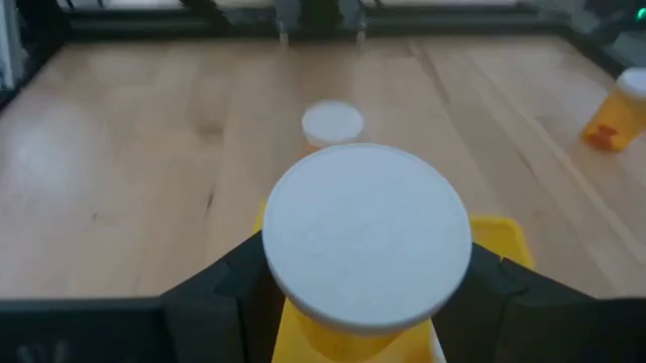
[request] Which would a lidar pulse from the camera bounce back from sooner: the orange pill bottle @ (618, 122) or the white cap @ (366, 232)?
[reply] The white cap.
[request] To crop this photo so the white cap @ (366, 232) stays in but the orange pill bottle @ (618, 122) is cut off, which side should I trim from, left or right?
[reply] Right.
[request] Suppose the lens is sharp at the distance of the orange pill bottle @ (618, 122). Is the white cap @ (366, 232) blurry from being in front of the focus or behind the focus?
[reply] In front of the focus.
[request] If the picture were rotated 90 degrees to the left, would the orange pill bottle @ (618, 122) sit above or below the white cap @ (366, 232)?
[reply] Above.
